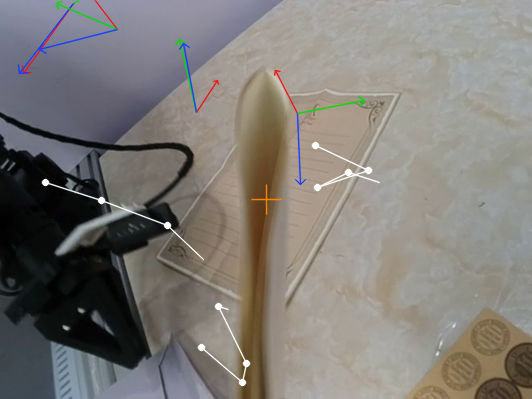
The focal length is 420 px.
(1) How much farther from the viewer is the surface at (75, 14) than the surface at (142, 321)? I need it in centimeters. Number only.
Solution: 21.4
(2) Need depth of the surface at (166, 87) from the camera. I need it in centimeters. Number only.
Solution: 75.9
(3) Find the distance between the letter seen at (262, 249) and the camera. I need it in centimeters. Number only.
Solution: 38.4
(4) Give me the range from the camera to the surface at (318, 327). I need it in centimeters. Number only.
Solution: 30.9
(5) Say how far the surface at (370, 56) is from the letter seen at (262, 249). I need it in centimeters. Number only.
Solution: 26.8
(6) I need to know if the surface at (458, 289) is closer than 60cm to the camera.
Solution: Yes
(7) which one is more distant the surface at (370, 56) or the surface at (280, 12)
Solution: surface at (280, 12)
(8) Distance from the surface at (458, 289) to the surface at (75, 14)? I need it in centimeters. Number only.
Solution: 67.5
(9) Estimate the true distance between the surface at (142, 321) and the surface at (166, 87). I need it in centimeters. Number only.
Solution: 48.2
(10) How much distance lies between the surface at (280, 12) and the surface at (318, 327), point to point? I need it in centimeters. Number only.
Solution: 56.3
